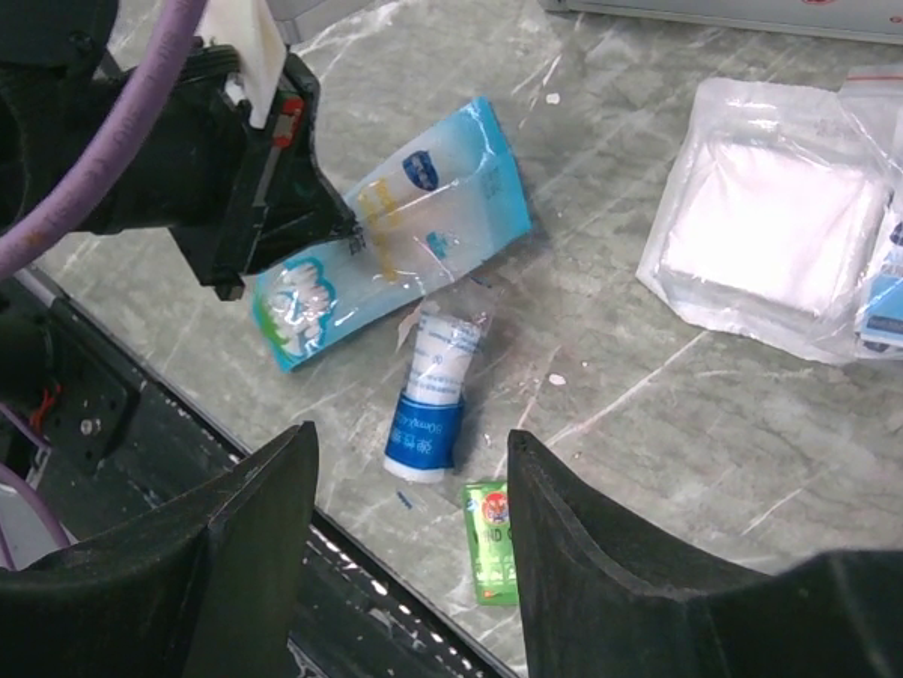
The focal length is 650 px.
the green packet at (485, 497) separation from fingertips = 172 mm
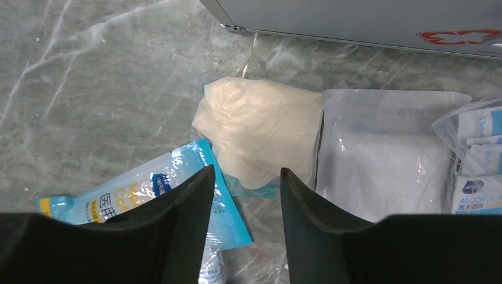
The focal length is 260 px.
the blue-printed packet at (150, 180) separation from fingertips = 88 mm
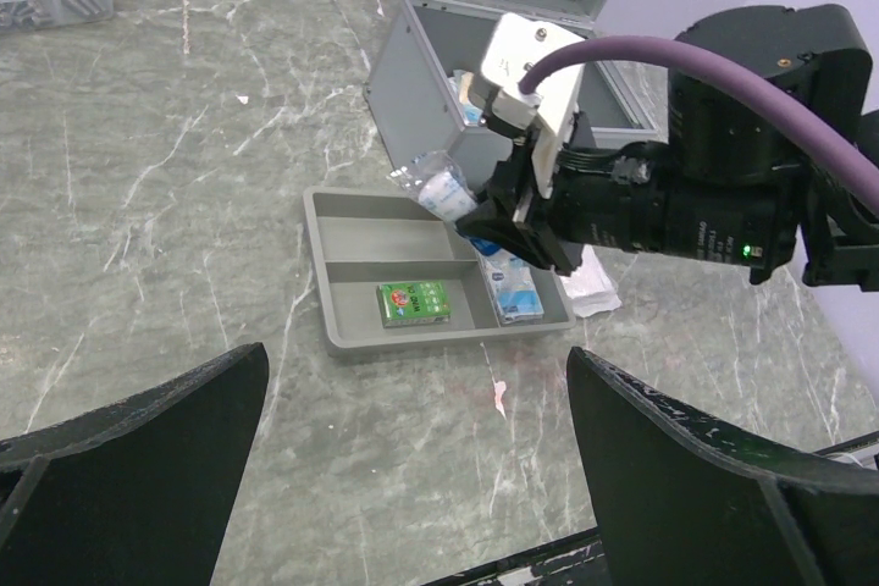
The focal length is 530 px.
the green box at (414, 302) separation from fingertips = 289 mm
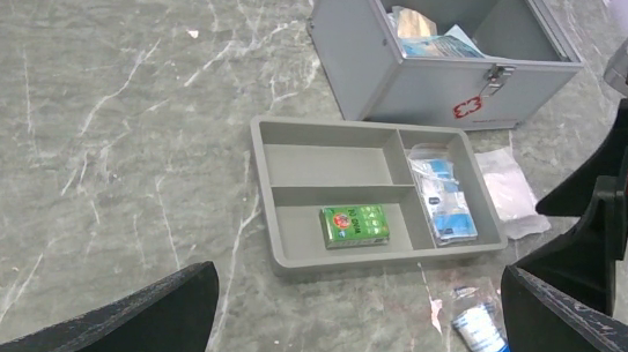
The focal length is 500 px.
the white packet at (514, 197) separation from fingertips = 434 mm
